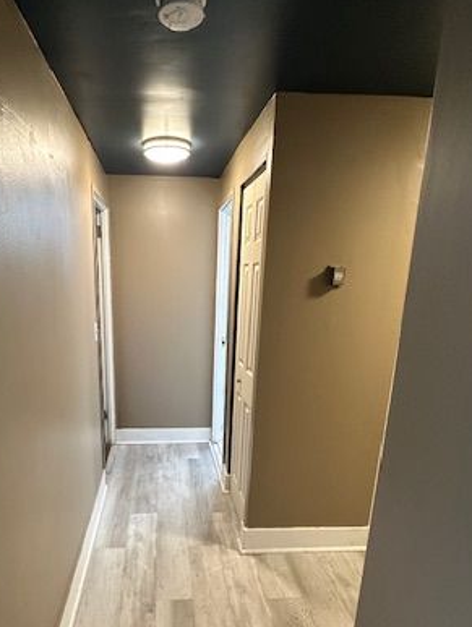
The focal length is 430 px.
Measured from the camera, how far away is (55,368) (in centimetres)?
168

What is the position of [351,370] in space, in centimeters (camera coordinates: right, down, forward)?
(58, 32, 231)

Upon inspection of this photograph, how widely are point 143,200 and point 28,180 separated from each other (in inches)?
91.7

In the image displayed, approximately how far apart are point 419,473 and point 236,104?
1.90 meters

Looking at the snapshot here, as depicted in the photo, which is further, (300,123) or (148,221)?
(148,221)

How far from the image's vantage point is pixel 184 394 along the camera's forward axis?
12.8ft

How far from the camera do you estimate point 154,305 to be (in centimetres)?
375

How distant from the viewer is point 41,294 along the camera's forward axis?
4.96 ft

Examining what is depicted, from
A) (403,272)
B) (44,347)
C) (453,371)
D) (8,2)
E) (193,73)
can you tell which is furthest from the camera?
(403,272)

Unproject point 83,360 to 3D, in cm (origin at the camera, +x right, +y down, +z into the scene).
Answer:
(-85, 27, 232)

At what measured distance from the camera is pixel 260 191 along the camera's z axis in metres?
2.41

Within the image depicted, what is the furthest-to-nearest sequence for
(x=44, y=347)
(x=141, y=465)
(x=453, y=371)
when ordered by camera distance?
(x=141, y=465), (x=44, y=347), (x=453, y=371)

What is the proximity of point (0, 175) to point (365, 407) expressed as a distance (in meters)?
1.96

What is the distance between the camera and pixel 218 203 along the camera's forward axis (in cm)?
379

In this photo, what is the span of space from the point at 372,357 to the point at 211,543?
1401 millimetres

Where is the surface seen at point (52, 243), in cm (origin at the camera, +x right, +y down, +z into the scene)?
(-73, -26, 171)

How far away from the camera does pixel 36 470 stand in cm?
133

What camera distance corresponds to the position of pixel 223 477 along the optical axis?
3152 mm

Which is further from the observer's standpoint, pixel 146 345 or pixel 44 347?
pixel 146 345

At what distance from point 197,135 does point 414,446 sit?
7.49 feet

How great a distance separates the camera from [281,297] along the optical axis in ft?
7.29

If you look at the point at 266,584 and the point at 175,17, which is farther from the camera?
the point at 266,584

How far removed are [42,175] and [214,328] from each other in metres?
2.40
